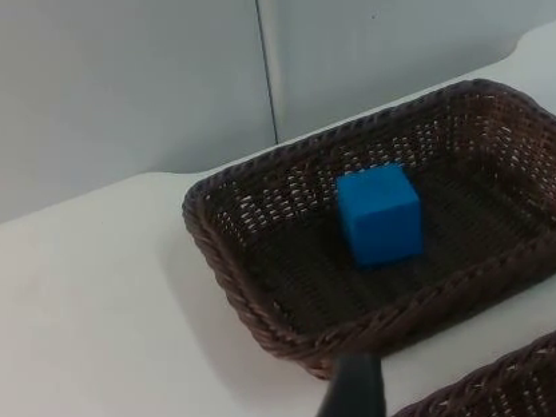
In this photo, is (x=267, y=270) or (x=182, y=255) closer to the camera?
(x=267, y=270)

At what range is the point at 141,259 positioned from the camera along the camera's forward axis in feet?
2.160

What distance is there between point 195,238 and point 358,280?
122 millimetres

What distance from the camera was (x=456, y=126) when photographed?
67.4cm

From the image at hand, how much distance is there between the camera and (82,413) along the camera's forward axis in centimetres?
55.7

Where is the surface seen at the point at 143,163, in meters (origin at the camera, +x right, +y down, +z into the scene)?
(-0.119, -0.040, 0.734)

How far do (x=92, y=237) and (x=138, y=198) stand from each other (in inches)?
2.12

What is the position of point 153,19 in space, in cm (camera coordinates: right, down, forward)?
(-9.9, -15.0, 65.5)

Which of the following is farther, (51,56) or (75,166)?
(75,166)

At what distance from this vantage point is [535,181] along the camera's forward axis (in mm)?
635

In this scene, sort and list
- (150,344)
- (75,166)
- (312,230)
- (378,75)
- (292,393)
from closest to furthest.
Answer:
(292,393), (150,344), (312,230), (75,166), (378,75)

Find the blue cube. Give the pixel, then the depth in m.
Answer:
(380, 215), 0.568 m

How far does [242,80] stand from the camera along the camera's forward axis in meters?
0.728

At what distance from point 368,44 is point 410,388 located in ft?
1.158

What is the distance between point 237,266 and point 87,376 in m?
0.136

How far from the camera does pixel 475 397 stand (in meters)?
0.462

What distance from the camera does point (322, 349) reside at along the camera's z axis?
0.483 meters

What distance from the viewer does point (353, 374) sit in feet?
0.351
